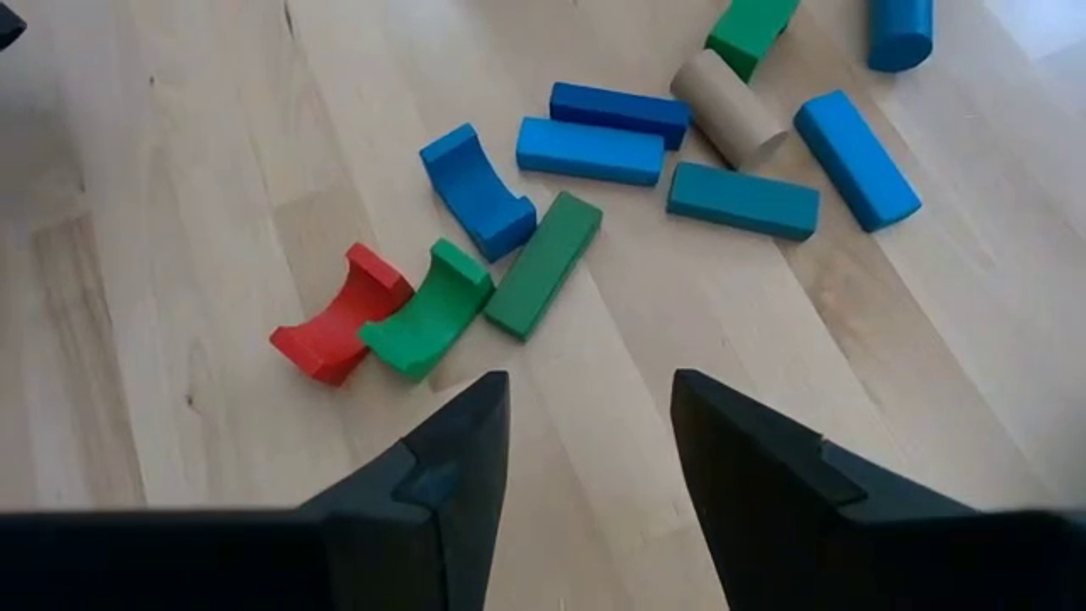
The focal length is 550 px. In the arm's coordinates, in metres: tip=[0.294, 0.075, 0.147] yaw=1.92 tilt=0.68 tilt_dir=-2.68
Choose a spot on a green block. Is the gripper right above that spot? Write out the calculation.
Green block: at (564, 236)
Where the gripper would land: (594, 450)
Offset right in the image ≈ -0.012 m
Offset up in the image ≈ 0.100 m
Image right, in the arm's axes = (cos(yaw), sin(yaw)) = (cos(1.92), sin(1.92)) = (-0.342, 0.940)
Image up, in the arm's axes = (-sin(yaw), cos(yaw)) = (-0.940, -0.342)
Move = offset right × image right + offset up × image up = -0.012 × (-0.342, 0.940) + 0.100 × (-0.940, -0.342) = (-0.090, -0.045) m
New position = tip + move = (0.294, 0.075) + (-0.090, -0.045) = (0.204, 0.030) m
Length of the move = √((-0.090)² + (-0.045)²) = 0.101 m
Lined up (within 0.02 m)? 0.101 ≥ 0.02, so no
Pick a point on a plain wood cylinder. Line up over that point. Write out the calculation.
Plain wood cylinder: at (744, 133)
Where the gripper would land: (594, 450)
Offset right in the image ≈ 0.079 m
Offset up in the image ≈ 0.152 m
Image right, in the arm's axes = (cos(yaw), sin(yaw)) = (cos(1.92), sin(1.92)) = (-0.342, 0.940)
Image up, in the arm's axes = (-sin(yaw), cos(yaw)) = (-0.940, -0.342)
Move = offset right × image right + offset up × image up = 0.079 × (-0.342, 0.940) + 0.152 × (-0.940, -0.342) = (-0.170, 0.022) m
New position = tip + move = (0.294, 0.075) + (-0.170, 0.022) = (0.124, 0.097) m
Length of the move = √((-0.170)² + 0.022²) = 0.171 m
Lined up already (within 0.02 m)? 0.171 ≥ 0.02, so no
